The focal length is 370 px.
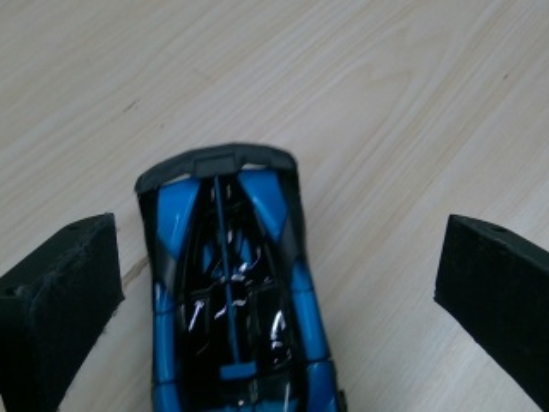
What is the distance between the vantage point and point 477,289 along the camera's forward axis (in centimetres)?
8.7

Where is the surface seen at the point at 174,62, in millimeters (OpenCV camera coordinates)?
(-63, -90, 229)

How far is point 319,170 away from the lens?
19.2 centimetres

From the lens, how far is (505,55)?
8.78 inches

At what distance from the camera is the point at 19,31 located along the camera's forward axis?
0.812ft

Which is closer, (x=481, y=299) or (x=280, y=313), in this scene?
(x=481, y=299)

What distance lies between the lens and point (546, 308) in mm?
71

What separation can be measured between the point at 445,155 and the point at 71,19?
25.9 cm

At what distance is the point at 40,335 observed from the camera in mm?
59

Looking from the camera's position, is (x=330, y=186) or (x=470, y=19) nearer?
(x=330, y=186)

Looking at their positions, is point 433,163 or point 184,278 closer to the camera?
point 184,278

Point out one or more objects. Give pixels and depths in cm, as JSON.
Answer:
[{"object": "blue-and-black toy car", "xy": [232, 292], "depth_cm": 12.8}]

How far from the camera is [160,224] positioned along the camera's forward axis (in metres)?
0.135

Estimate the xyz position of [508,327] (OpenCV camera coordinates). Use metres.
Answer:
(0.048, 0.025, 0.080)

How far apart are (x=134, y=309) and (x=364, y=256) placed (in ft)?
0.347

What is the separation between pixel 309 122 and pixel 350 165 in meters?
0.034

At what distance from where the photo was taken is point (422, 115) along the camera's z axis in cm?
20.5

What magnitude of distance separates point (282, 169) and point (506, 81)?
154 mm
